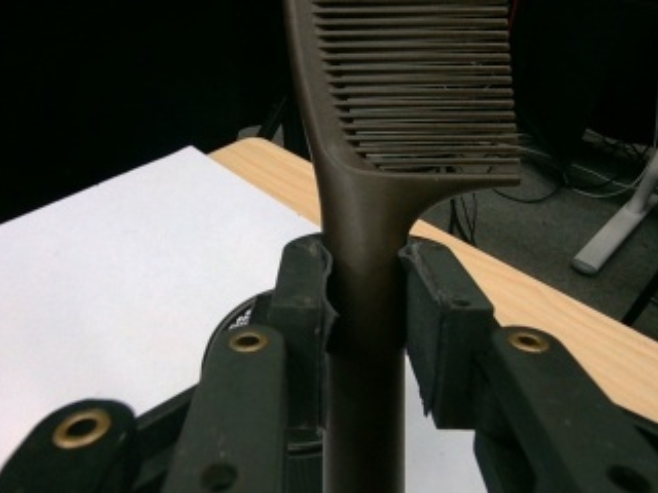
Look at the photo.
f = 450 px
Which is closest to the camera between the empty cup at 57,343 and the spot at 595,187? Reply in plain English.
There isn't an empty cup in this view.
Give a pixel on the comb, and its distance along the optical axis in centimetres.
385,155, 8.6 cm
